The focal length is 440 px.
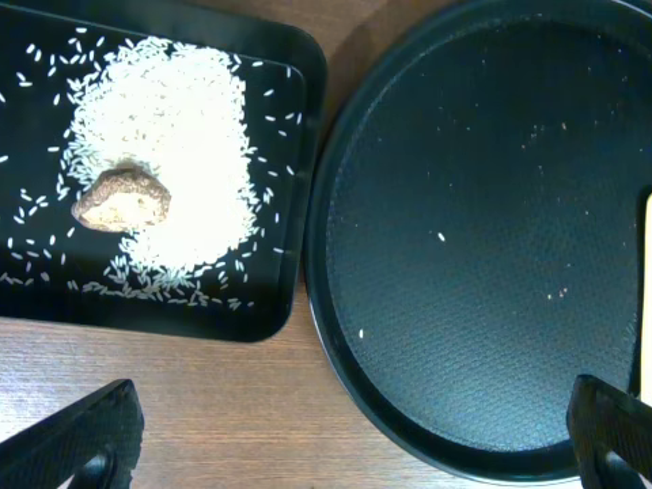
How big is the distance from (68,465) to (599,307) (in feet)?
1.199

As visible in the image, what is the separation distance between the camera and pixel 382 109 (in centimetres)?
30.2

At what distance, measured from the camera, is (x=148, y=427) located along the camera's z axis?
309 mm

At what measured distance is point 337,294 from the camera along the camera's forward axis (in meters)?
0.311

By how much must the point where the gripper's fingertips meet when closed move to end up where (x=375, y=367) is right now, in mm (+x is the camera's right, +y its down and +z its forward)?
(30, 56, 225)

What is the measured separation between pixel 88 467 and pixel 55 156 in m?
0.255

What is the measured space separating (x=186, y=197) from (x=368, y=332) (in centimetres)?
15.5

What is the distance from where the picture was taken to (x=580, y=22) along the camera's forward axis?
308 mm

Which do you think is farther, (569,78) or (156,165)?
(569,78)

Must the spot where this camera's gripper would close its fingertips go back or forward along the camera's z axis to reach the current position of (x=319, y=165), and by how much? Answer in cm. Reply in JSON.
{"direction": "forward", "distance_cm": 19.5}

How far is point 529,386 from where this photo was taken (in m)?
0.333

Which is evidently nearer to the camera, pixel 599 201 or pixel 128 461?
pixel 128 461

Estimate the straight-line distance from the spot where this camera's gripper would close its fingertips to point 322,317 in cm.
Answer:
20.4

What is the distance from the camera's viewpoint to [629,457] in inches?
2.80

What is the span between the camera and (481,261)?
32.0 cm

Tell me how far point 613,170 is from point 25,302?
42.1 cm

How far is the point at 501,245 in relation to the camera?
1.050 ft

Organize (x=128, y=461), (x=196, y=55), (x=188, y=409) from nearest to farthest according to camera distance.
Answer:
(x=128, y=461), (x=196, y=55), (x=188, y=409)

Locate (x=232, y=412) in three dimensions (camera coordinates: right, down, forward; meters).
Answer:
(-0.065, 0.118, 0.314)

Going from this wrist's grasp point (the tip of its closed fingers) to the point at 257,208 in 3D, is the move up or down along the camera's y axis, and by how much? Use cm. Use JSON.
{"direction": "up", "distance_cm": 5.8}

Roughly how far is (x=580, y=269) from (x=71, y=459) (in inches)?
13.74

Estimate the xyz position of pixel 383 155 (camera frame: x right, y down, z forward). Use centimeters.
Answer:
(4.1, -6.2, 30.5)

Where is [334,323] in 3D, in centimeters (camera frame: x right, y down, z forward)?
(0.7, 5.5, 30.8)

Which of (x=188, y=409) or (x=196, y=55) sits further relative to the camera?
(x=188, y=409)

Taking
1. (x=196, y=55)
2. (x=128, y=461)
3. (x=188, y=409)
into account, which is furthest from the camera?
(x=188, y=409)

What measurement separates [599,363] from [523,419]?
0.077m

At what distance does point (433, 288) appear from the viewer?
12.53 inches
